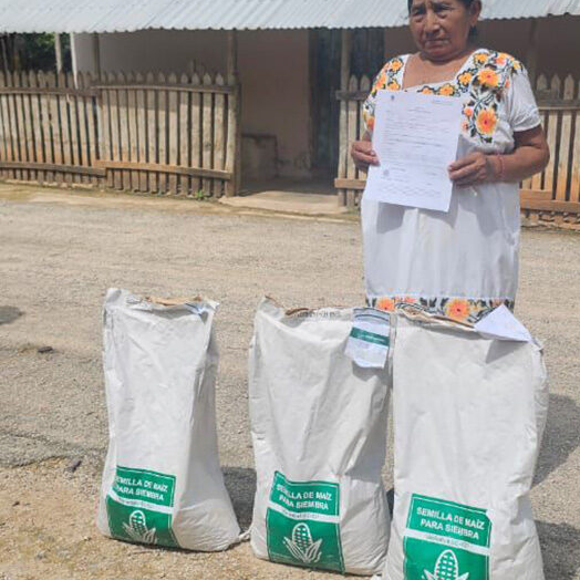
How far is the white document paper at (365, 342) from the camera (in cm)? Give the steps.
Opposite edges: (367, 308), (367, 368)
Actual span ≈ 18.1 cm
Apparent span = 368 − 308 = 60 px
Focal length ≈ 820 px
Depth = focal length × actual span / apparent span = 820 × 18.1 / 60 = 247.4 cm
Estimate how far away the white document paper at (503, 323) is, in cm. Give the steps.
Opposite edges: (474, 329), (528, 329)
Actual span ≈ 14.7 cm
Apparent span = 528 − 474 = 54 px
Depth = focal length × actual span / apparent span = 820 × 14.7 / 54 = 223.2 cm
